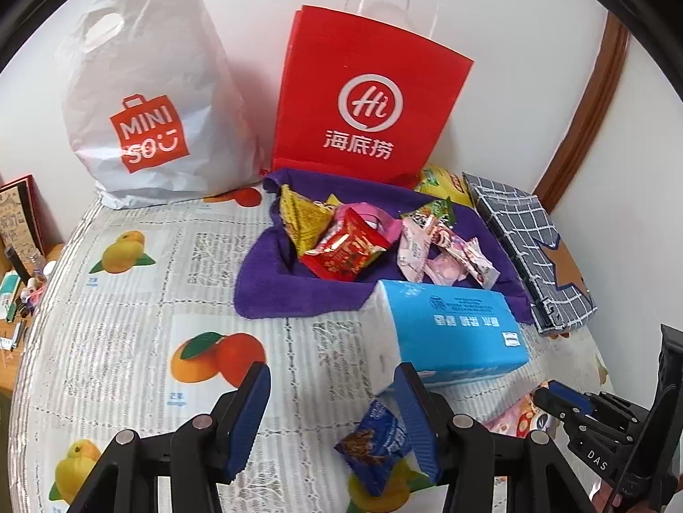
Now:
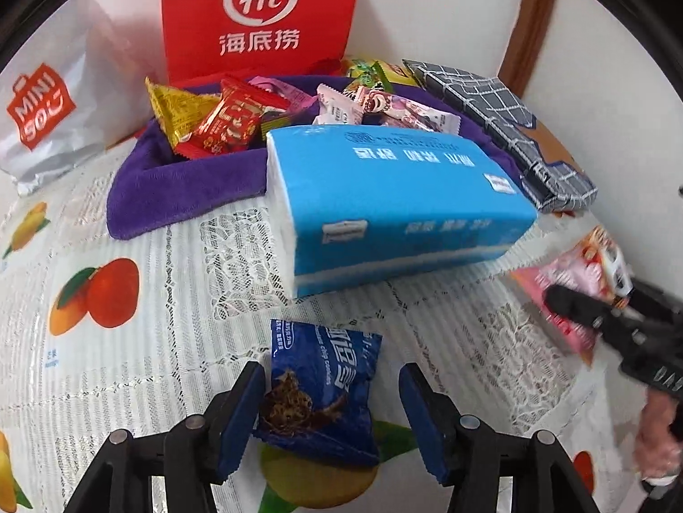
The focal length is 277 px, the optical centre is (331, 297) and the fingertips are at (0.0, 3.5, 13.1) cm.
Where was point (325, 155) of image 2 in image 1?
[419, 320]
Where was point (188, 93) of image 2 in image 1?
[313, 206]
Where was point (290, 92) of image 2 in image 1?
[383, 218]
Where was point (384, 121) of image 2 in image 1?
[444, 257]
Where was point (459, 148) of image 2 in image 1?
[492, 309]
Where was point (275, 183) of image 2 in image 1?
[381, 321]
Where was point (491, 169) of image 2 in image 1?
[508, 325]
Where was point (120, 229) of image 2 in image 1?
[248, 310]
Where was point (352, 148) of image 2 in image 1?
[433, 315]
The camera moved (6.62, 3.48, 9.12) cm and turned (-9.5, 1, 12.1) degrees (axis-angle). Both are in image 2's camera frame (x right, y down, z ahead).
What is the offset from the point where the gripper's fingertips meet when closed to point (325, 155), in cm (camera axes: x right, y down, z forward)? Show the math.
Same point in image 1: (419, 320)
Lens distortion: too large to triangulate
Depth ≈ 11.8 cm
Right of the camera ≈ -0.3 cm
Down from the camera ≈ -6.7 cm
Offset = (right, down, depth) − fingertips = (-0.3, -6.7, 11.8) − (0.0, 3.5, 13.1) = (-0.3, -10.2, -1.3) cm
Would the fingertips close on that exact spot? no
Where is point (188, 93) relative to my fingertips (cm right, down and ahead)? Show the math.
Same point in image 1: (313, 206)
Lens distortion: too large to triangulate
Depth ≈ 15.0 cm
Right of the camera ≈ -11.1 cm
Down from the camera ≈ -15.8 cm
Offset = (right, down, depth) − fingertips = (-11.1, -15.8, 15.0) − (0.0, 3.5, 13.1) = (-11.1, -19.3, 1.9) cm
Would the fingertips close on that exact spot? no
